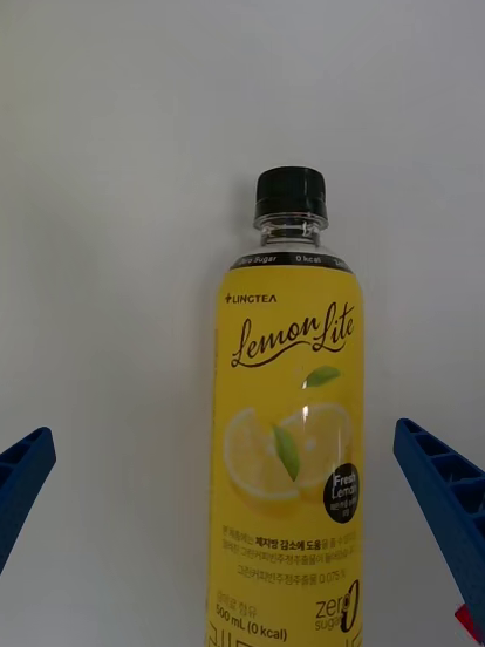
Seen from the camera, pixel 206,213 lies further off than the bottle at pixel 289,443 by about 6.6 cm.
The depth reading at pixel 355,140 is 23.7 cm.
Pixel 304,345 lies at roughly 16.9 cm from the camera.
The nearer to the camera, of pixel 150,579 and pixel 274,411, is pixel 274,411.
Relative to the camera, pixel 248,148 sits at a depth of 23.7 cm.
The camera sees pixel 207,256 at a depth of 23.3 cm.
